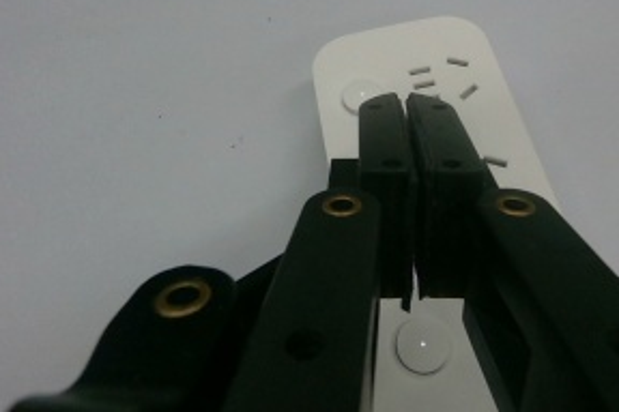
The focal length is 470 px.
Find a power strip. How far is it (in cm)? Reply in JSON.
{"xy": [428, 56], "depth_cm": 17.3}
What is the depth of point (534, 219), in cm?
7.3
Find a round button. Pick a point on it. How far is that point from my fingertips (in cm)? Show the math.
Where the fingertips would meet: pixel (411, 163), depth ≈ 11.2 cm
Round button: pixel (422, 342), depth ≈ 12.6 cm
Ahead = object depth - fingertip depth = 12.6 - 11.2 = 1.4 cm
Right of the fingertips ≈ 0.4 cm
Down from the fingertips ≈ 4.9 cm
Straight-line distance = √(ahead² + right² + down²) = √(1.4² + 0.4² + 4.9²) = 5.1 cm
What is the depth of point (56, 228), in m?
0.188
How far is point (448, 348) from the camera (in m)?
0.125
